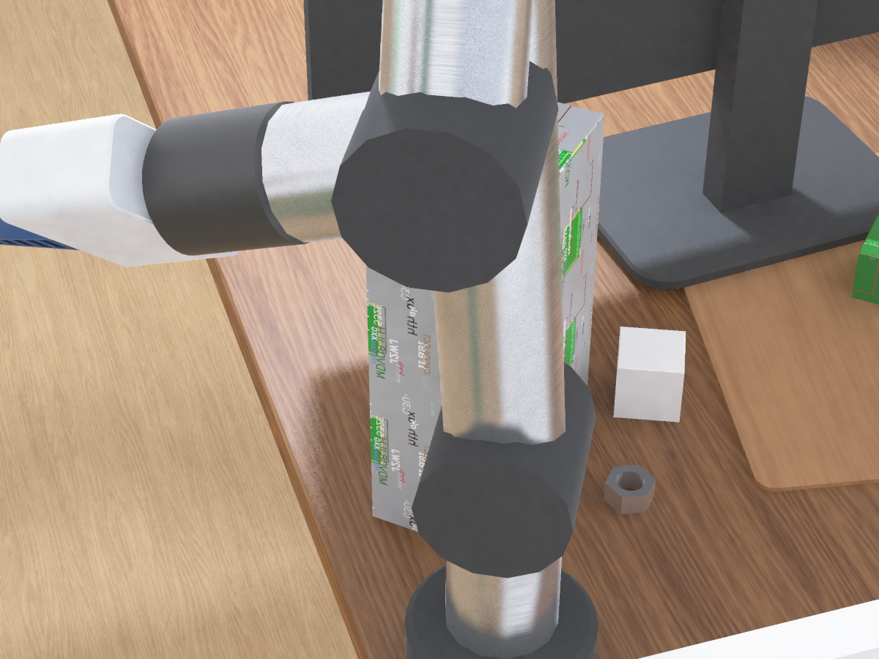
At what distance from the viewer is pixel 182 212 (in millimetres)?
822

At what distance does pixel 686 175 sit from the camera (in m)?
1.377

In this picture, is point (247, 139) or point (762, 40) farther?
point (762, 40)

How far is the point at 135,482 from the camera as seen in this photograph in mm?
2398

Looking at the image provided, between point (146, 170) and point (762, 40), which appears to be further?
point (762, 40)

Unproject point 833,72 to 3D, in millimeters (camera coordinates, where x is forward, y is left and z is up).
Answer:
(1506, -299, 194)

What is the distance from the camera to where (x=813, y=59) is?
1521 mm

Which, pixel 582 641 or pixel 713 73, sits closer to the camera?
pixel 582 641

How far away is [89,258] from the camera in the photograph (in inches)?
108.28

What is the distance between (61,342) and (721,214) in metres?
1.443

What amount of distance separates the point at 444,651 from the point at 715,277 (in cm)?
39.3

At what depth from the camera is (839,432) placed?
118.4 centimetres

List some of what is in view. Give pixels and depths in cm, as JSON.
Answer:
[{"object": "cube", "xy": [650, 374], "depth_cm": 117.4}]

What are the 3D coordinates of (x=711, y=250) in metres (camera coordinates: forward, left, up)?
(1.308, -0.179, 0.052)

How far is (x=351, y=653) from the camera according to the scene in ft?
7.174

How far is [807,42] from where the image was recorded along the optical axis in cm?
128.1

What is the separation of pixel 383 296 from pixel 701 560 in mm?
241

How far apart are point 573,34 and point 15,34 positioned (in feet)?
7.050
